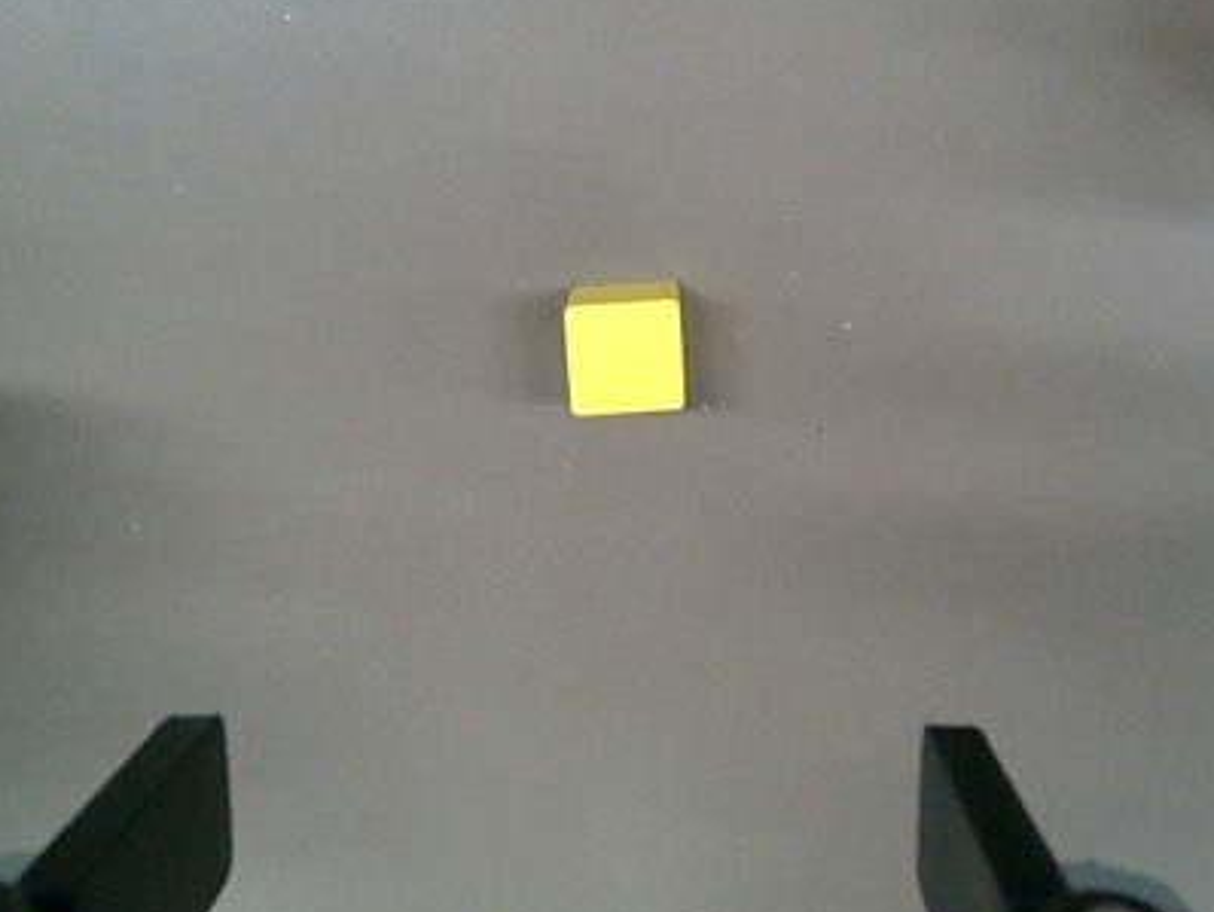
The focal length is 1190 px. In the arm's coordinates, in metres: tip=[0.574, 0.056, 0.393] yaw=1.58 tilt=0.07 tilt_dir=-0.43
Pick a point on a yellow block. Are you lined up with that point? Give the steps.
Yellow block: pixel (626, 327)
Going straight down, the gripper lands at: (653, 320)
Gap right in the picture ≈ -0.012 m
Gap up in the picture ≈ -0.003 m
Picture right, in the arm's axes = (cos(yaw), sin(yaw)) = (cos(1.58), sin(1.58)) = (-0.009, 1.000)
Picture up, in the arm's axes = (-sin(yaw), cos(yaw)) = (-1.000, -0.009)
Move = gap right × picture right + gap up × picture up = -0.012 × (-0.009, 1.000) + (-0.003) × (-1.000, -0.009) = (0.003, -0.012) m
Goal = tip + move = (0.574, 0.056) + (0.003, -0.012) = (0.577, 0.044) m
Length of the move = √(0.003² + (-0.012)²) = 0.012 m
Lined up (within 0.02 m)? 0.012 < 0.02, so yes
